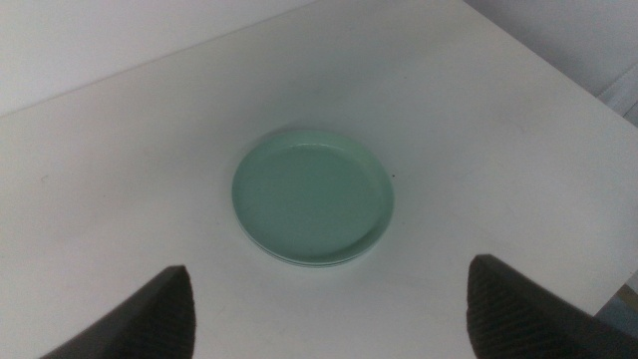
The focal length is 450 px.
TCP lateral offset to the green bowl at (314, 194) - 9 mm to the left
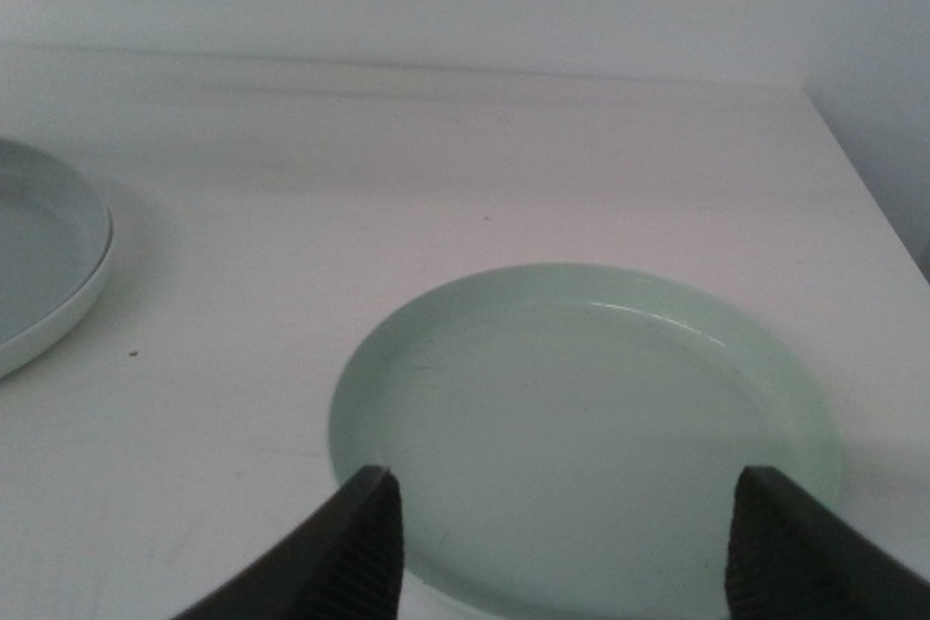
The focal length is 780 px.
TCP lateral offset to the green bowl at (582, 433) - 13 mm to the right
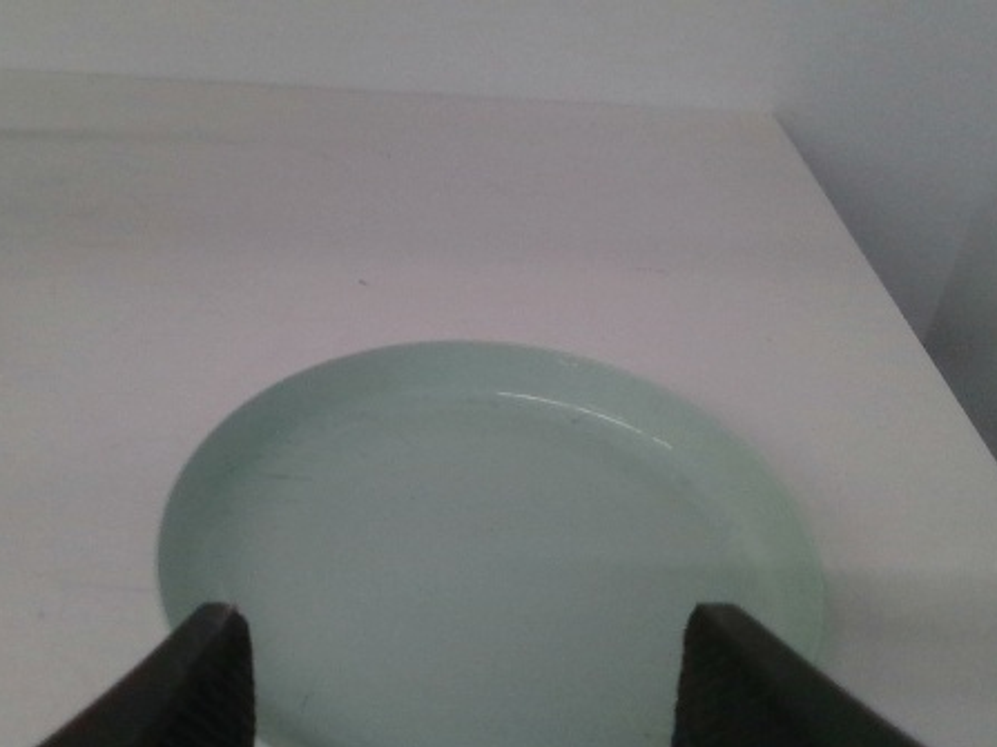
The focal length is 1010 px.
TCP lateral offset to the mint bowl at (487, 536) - 14 mm to the right
